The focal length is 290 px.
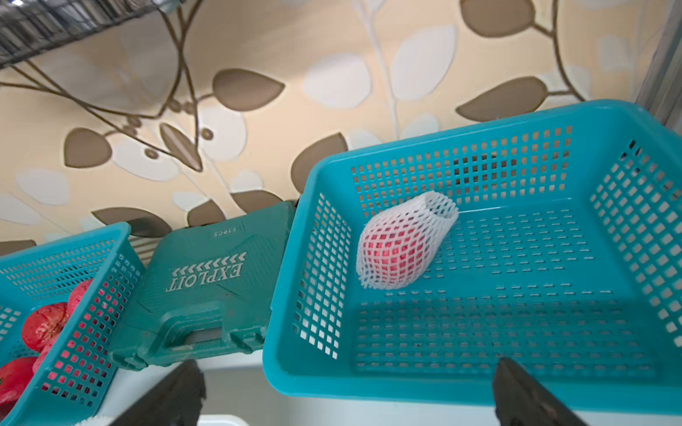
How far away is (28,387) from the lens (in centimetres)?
30.1

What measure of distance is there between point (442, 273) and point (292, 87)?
10.70 inches

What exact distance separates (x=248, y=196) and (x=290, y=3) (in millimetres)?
257

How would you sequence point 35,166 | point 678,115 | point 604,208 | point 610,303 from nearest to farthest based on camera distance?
point 610,303
point 604,208
point 678,115
point 35,166

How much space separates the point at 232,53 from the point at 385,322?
325 mm

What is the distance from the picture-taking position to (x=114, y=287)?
409 mm

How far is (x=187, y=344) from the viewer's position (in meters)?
0.381

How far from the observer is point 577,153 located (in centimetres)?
32.1

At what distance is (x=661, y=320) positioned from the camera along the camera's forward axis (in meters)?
0.244

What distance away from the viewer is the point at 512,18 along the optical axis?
302 millimetres

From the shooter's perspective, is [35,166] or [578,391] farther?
[35,166]

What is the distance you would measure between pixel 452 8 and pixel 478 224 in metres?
0.229

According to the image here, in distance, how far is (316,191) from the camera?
358 millimetres

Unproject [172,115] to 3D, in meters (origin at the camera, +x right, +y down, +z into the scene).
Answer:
(-0.211, -0.114, 0.365)

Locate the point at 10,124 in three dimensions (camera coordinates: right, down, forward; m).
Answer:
(-0.416, -0.104, 0.369)

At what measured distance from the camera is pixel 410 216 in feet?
0.952

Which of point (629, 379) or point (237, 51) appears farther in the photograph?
point (237, 51)

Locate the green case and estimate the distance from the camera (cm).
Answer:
(206, 290), 37.9 cm

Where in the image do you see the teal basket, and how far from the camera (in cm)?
(596, 388), 16.5 cm
